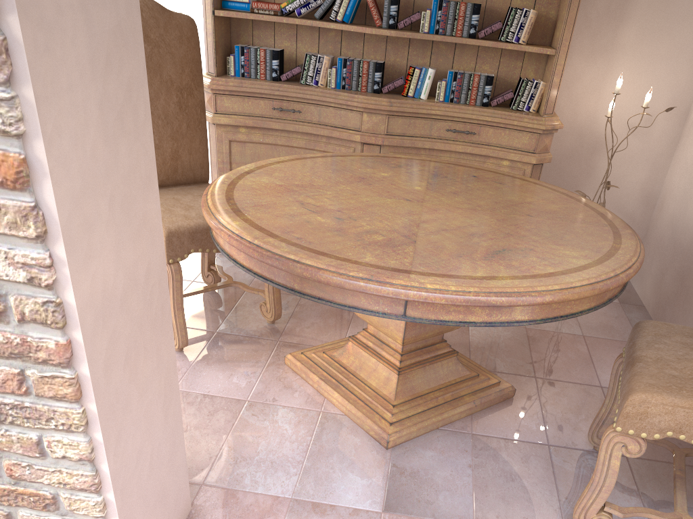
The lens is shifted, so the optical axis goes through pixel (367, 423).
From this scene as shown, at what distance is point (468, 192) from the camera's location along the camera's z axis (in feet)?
7.65

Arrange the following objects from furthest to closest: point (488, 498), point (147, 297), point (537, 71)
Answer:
point (537, 71)
point (488, 498)
point (147, 297)

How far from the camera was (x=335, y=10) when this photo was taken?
9.98ft

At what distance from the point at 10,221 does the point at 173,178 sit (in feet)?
6.26

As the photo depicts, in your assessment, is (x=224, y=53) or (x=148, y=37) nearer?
(x=148, y=37)

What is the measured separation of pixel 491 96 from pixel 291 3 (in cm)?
113

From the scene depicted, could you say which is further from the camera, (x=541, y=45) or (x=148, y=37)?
(x=541, y=45)

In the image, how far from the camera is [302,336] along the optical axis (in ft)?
9.30

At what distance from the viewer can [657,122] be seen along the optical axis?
3324 mm

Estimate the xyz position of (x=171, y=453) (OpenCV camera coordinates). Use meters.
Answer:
(-0.52, 0.08, 1.63)

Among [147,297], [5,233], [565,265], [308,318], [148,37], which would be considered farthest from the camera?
[308,318]

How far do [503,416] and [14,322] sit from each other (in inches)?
70.5

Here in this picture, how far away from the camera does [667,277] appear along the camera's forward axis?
128 inches

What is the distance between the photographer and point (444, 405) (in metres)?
2.36

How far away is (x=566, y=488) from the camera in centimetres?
211

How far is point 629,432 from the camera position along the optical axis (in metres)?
1.68

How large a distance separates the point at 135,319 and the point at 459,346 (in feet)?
6.06

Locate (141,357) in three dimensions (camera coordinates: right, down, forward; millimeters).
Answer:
(-501, -145, 1364)

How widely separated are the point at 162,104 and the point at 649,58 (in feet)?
8.05

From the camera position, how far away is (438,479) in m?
2.09

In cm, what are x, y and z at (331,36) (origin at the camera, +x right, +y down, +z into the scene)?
(-19, -205, 325)

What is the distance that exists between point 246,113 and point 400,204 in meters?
1.66

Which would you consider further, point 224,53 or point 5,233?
point 224,53
